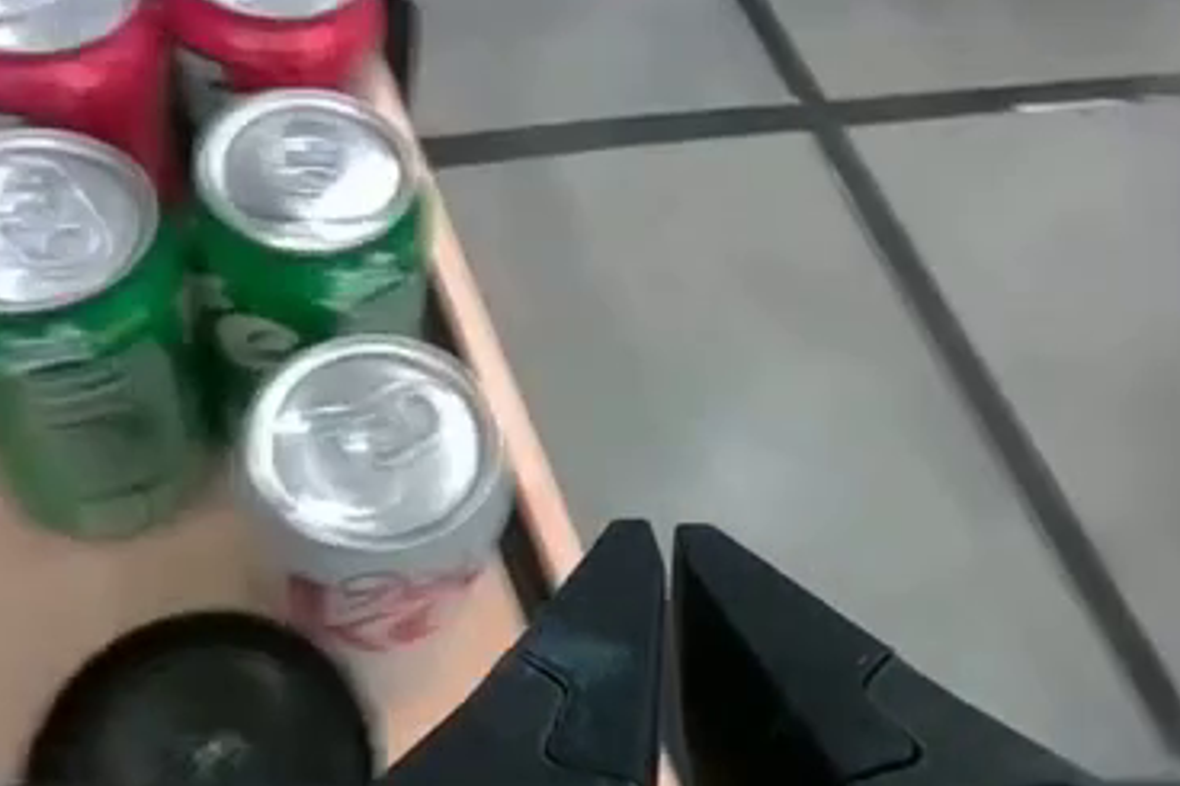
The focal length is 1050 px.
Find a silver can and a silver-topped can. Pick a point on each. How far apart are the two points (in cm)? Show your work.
Silver can: pixel (376, 489), depth ~ 22.9 cm
Silver-topped can: pixel (33, 248), depth ~ 23.9 cm
Offset across the image ~ 9.8 cm
Depth offset = 23.9 - 22.9 = 1.0 cm
Straight-line distance = sqrt(offset across the image**2 + depth offset**2) = sqrt(9.8**2 + 1.0**2) = 9.9 cm
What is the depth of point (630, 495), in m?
1.51
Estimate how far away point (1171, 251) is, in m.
2.04
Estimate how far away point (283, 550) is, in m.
0.23
